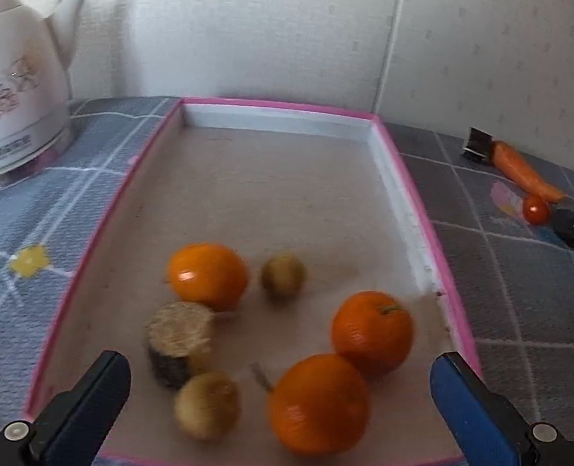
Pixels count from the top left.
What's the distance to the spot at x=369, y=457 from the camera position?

130 millimeters

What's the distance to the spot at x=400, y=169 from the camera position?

256 millimeters

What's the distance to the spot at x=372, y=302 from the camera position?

154 millimeters

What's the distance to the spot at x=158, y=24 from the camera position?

340 millimeters

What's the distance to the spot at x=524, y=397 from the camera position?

154 millimeters

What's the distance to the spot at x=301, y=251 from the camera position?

221 millimeters

